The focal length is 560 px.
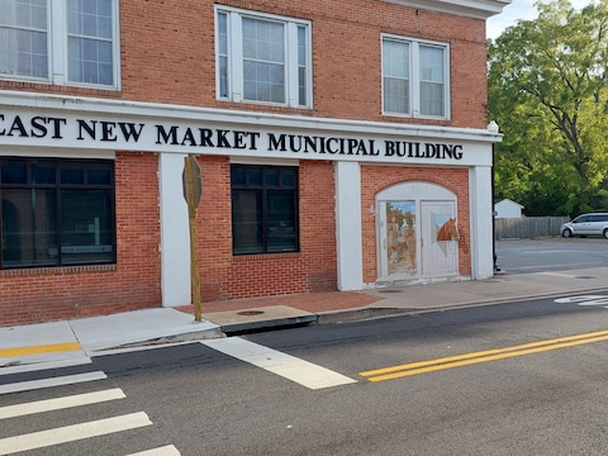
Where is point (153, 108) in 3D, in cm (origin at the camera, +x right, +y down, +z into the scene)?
(-294, -234, 1085)

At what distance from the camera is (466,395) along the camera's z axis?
5589 millimetres

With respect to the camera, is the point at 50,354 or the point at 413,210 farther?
the point at 413,210

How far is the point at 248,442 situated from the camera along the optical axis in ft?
14.8

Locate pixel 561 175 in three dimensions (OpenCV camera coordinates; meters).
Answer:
(19.63, -4.00, 43.31)

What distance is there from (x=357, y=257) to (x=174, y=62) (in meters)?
6.11

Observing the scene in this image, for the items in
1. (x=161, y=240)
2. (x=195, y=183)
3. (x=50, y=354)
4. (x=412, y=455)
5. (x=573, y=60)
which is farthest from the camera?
(x=573, y=60)

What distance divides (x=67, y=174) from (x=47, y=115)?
1.13m

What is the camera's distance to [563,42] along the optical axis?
39.8 metres

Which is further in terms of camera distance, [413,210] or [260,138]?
[413,210]

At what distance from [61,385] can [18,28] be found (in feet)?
23.3

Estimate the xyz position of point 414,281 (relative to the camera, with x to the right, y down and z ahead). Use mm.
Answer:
(2845, 1386, 14489)

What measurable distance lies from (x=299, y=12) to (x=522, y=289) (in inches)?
330

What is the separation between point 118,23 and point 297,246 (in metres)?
6.04

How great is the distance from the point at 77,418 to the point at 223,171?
7.53 metres

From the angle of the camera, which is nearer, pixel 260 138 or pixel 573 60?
pixel 260 138

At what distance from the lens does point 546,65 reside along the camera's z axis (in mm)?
39815

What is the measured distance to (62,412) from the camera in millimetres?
5292

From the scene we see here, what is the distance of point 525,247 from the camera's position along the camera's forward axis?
30.3 m

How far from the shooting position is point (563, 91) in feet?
131

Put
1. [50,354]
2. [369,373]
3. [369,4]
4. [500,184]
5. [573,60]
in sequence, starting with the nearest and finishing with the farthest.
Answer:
[369,373]
[50,354]
[369,4]
[573,60]
[500,184]

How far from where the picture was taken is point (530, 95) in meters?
41.0

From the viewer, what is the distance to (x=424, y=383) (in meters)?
6.04
